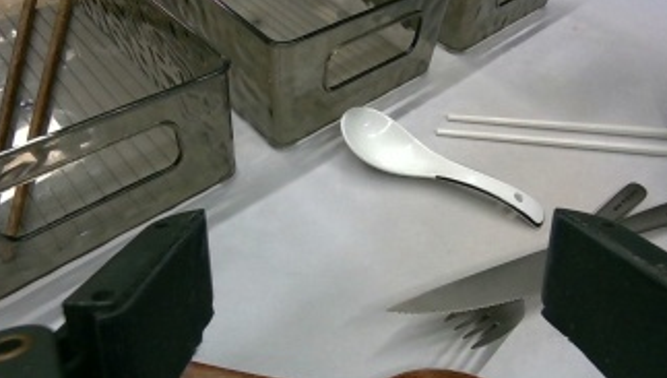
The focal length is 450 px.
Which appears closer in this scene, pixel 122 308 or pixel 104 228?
pixel 122 308

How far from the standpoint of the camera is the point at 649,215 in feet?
0.868

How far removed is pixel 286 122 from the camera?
10.65 inches

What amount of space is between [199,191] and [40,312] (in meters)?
0.095

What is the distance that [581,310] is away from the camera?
0.275 ft

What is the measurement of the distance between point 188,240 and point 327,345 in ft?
0.462

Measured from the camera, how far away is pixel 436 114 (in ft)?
1.056

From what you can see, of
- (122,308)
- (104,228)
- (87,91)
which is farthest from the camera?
(87,91)

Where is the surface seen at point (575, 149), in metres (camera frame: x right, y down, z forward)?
(0.170, -0.028, 0.311)

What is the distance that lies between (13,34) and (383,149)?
0.289 meters

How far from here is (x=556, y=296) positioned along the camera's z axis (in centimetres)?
9.1

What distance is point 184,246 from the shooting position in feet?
0.274

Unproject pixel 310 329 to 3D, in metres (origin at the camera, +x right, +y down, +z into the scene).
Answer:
(-0.011, 0.067, 0.213)

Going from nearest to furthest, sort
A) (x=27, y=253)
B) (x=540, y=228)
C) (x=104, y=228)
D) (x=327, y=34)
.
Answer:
1. (x=27, y=253)
2. (x=104, y=228)
3. (x=327, y=34)
4. (x=540, y=228)

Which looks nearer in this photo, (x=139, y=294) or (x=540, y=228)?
(x=139, y=294)

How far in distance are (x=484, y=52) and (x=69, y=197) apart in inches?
12.79

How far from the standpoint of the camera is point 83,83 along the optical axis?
12.13 inches

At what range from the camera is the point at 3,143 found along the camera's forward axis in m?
0.265

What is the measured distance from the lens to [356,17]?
250 millimetres

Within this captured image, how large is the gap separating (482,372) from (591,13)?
39.5 centimetres

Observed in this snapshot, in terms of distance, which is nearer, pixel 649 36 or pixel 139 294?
pixel 139 294

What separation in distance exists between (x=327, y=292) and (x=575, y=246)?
15.6cm

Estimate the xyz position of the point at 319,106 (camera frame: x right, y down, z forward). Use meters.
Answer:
(-0.009, -0.051, 0.281)
